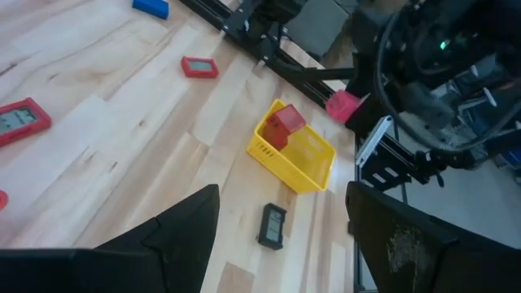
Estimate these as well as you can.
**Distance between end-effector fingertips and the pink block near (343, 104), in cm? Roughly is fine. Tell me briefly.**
The distance separating the pink block near (343, 104) from the fingertips is 27 cm.

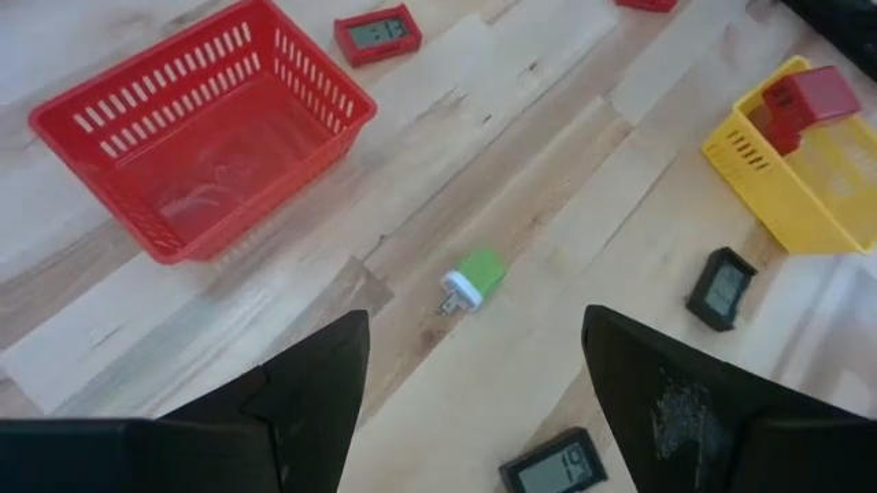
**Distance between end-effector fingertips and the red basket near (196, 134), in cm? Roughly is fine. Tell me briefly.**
The distance separating the red basket near (196, 134) from the fingertips is 28 cm.

